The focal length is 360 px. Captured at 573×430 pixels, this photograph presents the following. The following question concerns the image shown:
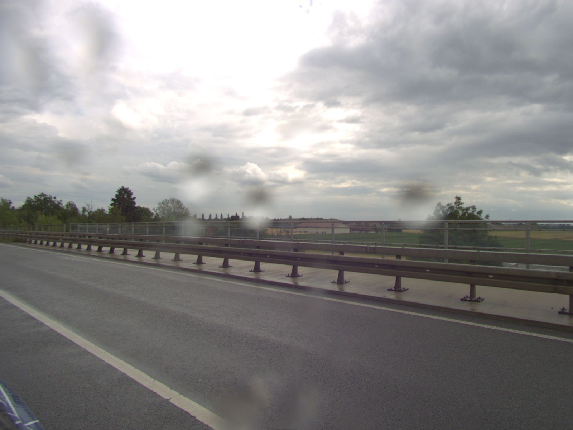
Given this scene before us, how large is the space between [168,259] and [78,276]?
332 centimetres

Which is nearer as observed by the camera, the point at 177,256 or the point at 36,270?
the point at 36,270

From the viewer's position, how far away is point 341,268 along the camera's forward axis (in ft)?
24.4

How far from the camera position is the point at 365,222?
36.0ft

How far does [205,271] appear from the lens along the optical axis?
9.64 meters

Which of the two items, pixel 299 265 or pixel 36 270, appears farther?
pixel 36 270

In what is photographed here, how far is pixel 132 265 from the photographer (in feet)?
39.2

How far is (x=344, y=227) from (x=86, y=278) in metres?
7.52

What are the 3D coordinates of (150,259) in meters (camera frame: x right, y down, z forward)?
(-5.05, 1.60, 13.34)

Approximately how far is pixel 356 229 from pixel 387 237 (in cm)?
102

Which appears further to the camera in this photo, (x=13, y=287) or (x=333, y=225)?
(x=333, y=225)

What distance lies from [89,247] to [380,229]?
14.3 meters

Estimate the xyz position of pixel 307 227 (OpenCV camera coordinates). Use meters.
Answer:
(0.75, 0.43, 12.48)

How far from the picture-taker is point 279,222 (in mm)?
13318

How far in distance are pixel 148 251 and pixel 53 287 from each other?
4.73m

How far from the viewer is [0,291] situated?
25.2ft

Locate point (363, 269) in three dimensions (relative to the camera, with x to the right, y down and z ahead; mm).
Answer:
(1517, 1039, 7052)

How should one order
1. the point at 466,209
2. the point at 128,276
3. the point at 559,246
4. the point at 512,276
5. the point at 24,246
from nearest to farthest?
the point at 512,276 → the point at 559,246 → the point at 128,276 → the point at 24,246 → the point at 466,209

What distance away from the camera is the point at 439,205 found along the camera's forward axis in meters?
35.8

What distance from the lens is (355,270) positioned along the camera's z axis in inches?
285

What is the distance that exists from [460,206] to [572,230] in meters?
31.8

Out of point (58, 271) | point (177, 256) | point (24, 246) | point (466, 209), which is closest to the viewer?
point (58, 271)

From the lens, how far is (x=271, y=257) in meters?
8.82
